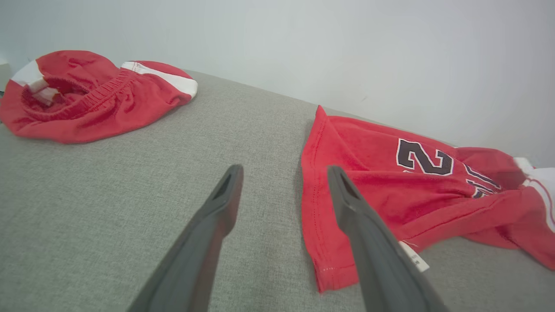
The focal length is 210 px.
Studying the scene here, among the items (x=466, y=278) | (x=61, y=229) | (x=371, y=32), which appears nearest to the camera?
(x=61, y=229)

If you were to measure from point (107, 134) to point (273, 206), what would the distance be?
199mm

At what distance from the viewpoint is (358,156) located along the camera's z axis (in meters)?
0.288

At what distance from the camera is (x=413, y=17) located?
1.661 ft

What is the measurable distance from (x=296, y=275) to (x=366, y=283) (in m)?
0.116

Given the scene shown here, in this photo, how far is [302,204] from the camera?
21.3 centimetres

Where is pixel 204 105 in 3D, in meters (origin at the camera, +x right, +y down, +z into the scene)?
(-0.113, -0.091, 0.321)

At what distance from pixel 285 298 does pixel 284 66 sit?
582 mm

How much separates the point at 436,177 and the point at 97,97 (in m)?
0.410

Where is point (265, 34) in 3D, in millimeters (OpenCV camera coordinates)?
(-34, -348, 553)

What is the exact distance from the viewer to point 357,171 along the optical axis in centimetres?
23.1

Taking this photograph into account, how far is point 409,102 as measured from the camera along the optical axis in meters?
0.628

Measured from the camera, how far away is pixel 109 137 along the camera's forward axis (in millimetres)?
228

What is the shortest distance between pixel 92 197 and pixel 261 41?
0.543m

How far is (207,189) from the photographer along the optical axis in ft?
0.678

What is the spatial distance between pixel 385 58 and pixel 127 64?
59.7 centimetres

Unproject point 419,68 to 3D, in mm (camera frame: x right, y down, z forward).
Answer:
(398, -268, 574)

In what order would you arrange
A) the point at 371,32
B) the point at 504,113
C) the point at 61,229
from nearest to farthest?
the point at 61,229
the point at 371,32
the point at 504,113

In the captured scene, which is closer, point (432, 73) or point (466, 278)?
point (466, 278)

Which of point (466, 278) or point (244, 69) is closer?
point (466, 278)

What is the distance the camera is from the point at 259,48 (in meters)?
0.572

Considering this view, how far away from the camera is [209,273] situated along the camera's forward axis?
2.63 inches

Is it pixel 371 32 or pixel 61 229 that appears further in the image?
pixel 371 32
